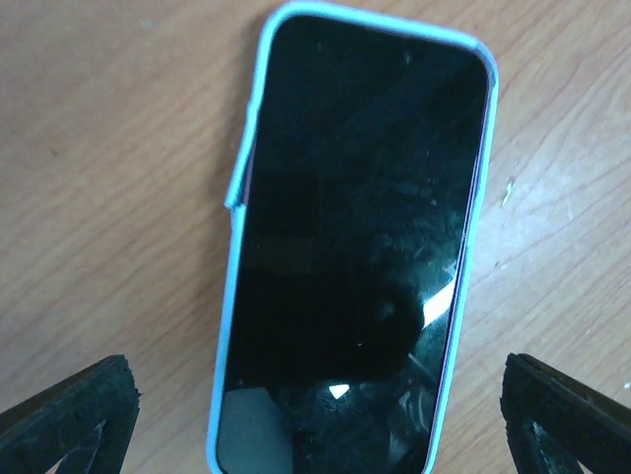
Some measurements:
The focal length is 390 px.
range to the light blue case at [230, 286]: 117 mm
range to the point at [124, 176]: 118 mm
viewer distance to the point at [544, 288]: 142 mm
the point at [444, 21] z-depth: 127 mm
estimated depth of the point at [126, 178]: 118 mm
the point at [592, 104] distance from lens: 138 mm
